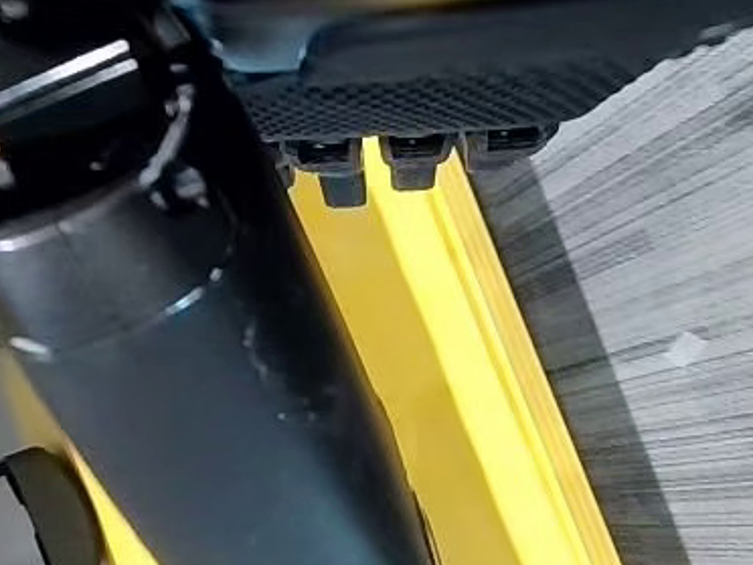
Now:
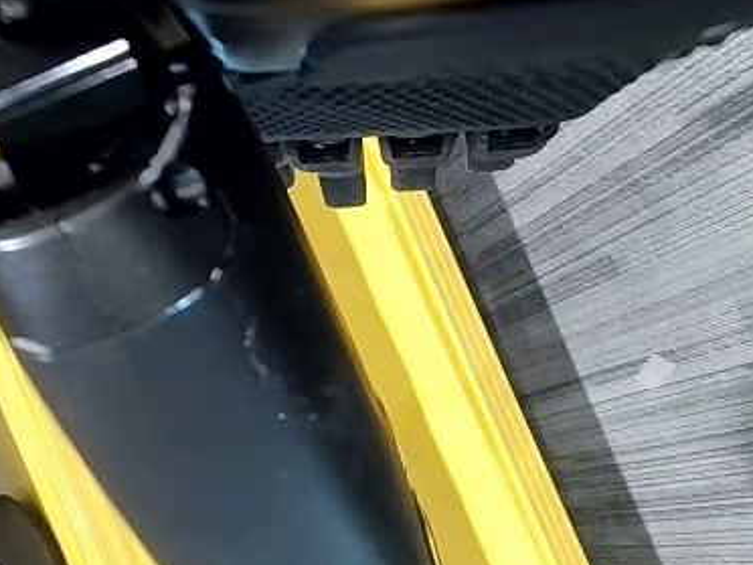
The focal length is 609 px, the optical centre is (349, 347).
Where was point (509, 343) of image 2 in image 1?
[538, 317]
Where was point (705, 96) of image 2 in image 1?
[750, 63]
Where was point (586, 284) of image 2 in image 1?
[617, 258]
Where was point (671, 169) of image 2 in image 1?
[712, 139]
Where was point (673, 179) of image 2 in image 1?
[713, 150]
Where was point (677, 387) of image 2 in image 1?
[708, 365]
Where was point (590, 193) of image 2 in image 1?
[625, 165]
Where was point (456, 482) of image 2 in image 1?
[478, 456]
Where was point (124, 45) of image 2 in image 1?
on the gripper
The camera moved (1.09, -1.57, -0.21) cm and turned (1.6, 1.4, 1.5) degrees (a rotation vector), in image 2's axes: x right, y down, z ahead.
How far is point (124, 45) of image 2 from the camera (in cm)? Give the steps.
Match in image 1: it moves with the camera, so can't triangulate
Depth by eye ~ 4.6 cm
